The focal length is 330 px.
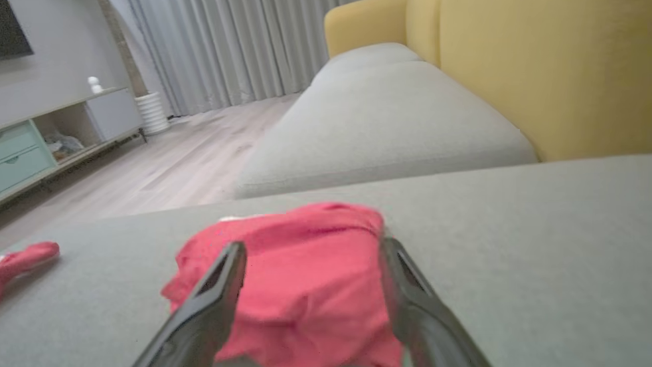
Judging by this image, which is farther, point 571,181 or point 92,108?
point 92,108

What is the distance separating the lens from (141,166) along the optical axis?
2.241 metres

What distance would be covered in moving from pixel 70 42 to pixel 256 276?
3446 mm

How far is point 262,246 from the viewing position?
23.0 centimetres

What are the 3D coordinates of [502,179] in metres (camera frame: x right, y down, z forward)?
(0.188, -0.004, 0.363)

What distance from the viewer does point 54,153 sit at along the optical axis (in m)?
2.183

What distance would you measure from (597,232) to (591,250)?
26mm

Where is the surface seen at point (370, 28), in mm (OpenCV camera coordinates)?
(320, -1128, 2589)

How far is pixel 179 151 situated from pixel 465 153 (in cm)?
223.6

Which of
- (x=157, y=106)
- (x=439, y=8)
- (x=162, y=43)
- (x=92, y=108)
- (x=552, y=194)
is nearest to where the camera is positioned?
(x=552, y=194)

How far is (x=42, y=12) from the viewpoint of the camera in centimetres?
246.4

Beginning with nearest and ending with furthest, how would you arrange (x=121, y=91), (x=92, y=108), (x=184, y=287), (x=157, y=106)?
1. (x=184, y=287)
2. (x=92, y=108)
3. (x=121, y=91)
4. (x=157, y=106)

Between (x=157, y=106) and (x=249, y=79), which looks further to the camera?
(x=249, y=79)

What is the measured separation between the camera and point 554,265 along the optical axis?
0.228 m

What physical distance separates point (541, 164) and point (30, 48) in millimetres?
3109

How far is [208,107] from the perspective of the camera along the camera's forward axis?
3826 mm

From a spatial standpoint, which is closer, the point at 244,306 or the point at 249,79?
the point at 244,306

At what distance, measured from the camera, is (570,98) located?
1.664ft

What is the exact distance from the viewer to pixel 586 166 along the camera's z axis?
360mm

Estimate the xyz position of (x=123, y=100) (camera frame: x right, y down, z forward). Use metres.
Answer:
(-1.664, -0.686, 2.695)

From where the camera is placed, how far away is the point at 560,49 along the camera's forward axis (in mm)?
519

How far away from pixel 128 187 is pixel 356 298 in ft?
6.719

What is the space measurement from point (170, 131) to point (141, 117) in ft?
1.129
